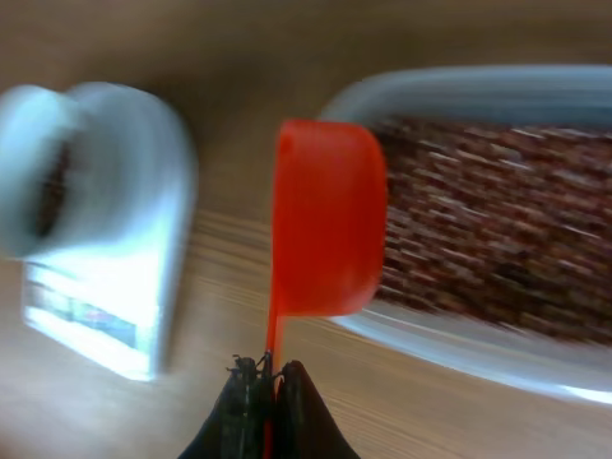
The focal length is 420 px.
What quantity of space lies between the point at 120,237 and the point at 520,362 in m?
0.258

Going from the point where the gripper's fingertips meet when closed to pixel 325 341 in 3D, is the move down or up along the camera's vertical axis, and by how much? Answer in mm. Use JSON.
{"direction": "down", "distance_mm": 36}

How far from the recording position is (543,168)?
0.184m

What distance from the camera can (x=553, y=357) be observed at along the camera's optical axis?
15.9 cm

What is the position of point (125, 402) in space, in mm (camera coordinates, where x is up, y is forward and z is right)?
(-143, 331, -149)

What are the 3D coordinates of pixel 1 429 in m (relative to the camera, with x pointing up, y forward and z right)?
(-0.204, 0.398, -0.311)

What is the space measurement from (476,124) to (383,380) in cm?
15.2

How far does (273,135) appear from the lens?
29.1cm

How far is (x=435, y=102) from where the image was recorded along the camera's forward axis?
0.608ft

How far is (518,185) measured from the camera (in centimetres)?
18.8

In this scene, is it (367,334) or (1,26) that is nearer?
(367,334)

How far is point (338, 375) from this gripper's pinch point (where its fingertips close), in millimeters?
177

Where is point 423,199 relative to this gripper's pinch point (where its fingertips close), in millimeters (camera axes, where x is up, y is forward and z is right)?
(49, 105, 62)

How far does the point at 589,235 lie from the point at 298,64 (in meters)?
0.201

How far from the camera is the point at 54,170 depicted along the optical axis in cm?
31.5

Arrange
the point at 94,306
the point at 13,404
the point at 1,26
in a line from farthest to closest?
the point at 1,26 → the point at 13,404 → the point at 94,306

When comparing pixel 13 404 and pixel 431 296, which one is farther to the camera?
pixel 13 404

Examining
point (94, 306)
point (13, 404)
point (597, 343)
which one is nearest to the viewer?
point (597, 343)

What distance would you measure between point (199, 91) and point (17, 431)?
1.236ft

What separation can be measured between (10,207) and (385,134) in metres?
0.288

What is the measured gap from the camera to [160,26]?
0.344 metres

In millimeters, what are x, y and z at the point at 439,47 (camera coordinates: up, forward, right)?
(107, 249, 78)

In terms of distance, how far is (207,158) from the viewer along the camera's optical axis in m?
0.314

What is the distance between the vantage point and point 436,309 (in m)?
0.195

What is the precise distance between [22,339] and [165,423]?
0.196 m

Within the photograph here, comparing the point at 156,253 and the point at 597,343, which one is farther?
the point at 156,253

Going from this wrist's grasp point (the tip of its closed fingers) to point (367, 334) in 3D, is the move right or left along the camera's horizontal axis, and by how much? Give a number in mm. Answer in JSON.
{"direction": "right", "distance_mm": 34}
